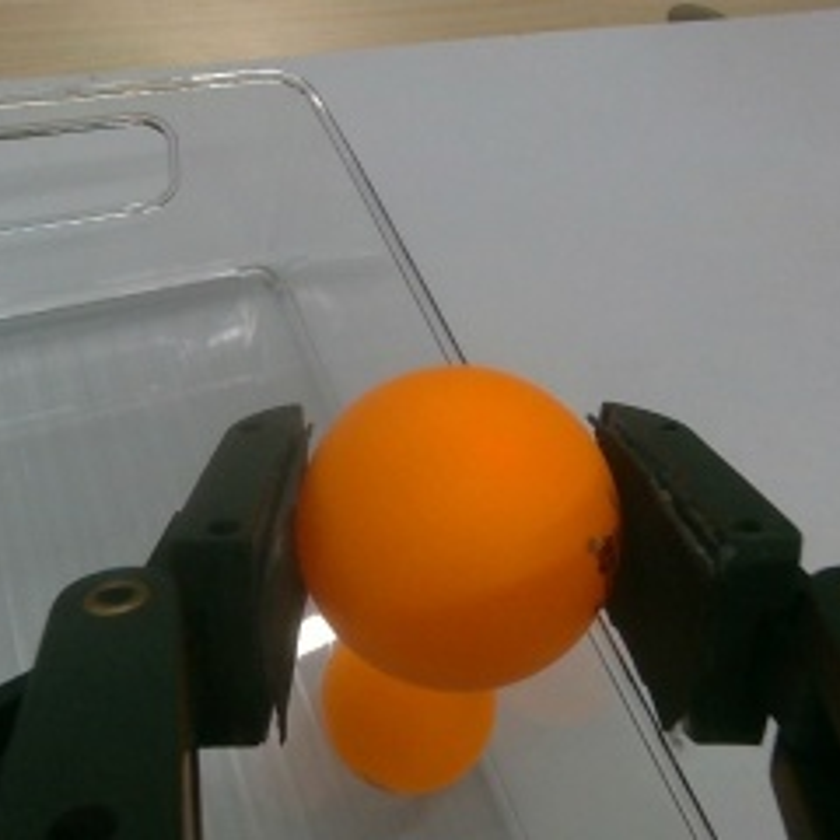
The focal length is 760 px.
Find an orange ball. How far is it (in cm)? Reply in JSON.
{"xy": [456, 516], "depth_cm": 8.0}
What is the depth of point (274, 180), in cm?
28.7
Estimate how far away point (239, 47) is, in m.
0.333
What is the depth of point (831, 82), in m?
0.401
